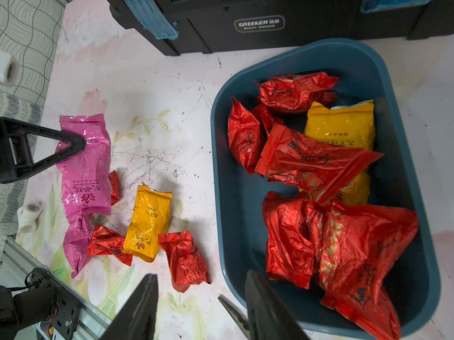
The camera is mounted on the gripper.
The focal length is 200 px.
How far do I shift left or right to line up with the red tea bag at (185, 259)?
2.1 cm left.
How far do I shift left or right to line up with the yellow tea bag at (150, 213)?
7.7 cm left.
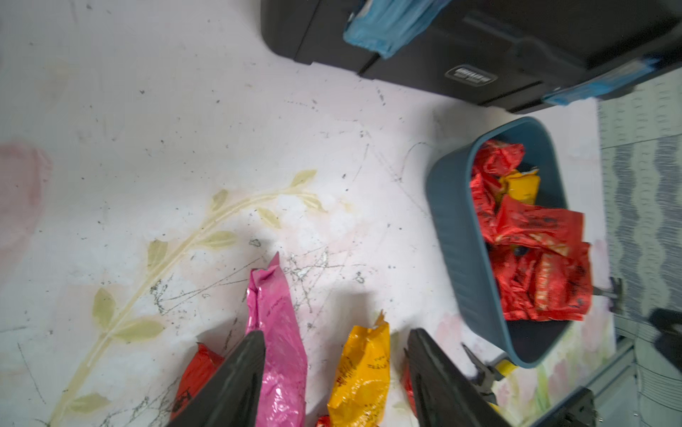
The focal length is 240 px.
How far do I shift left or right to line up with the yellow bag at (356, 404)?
1.7 cm right.
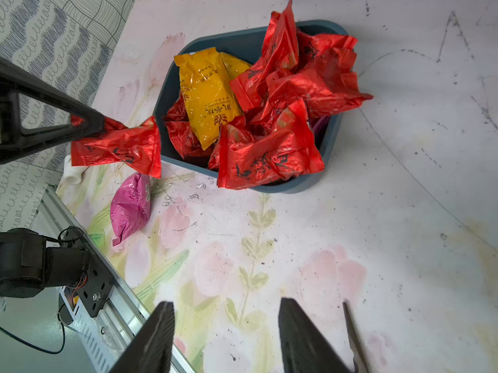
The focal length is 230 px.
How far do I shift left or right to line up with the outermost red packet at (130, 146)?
8.6 cm left.
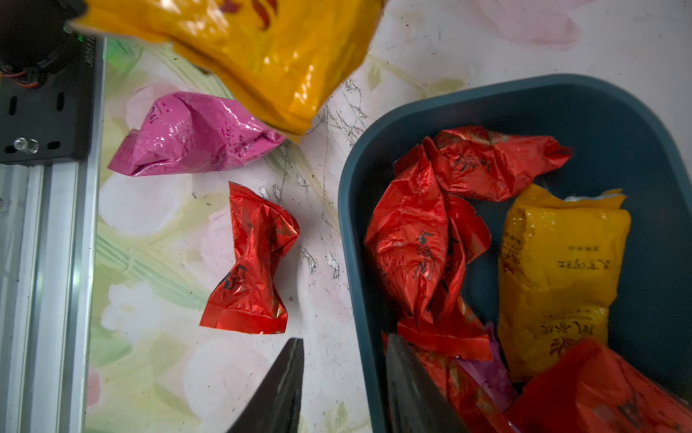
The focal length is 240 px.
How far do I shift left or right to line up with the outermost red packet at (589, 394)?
10.6 cm right.
